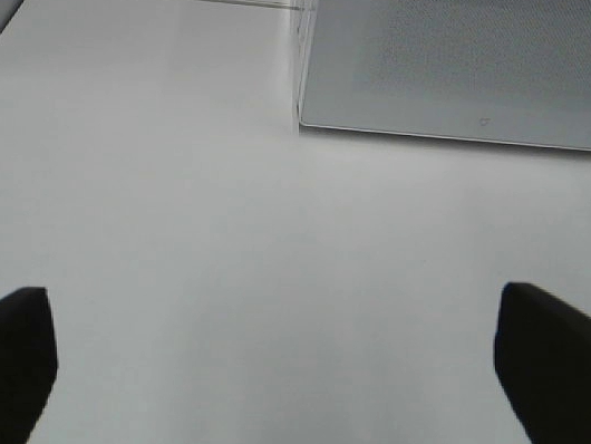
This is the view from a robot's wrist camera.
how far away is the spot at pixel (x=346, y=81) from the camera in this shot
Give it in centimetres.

46.6

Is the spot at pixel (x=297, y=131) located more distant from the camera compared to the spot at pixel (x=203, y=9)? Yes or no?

No.

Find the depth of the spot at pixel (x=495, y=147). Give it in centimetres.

54.1

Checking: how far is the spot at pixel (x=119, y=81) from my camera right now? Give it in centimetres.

55.1

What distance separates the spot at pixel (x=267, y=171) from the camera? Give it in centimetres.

49.3

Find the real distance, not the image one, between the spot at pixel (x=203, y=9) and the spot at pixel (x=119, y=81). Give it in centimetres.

16.5

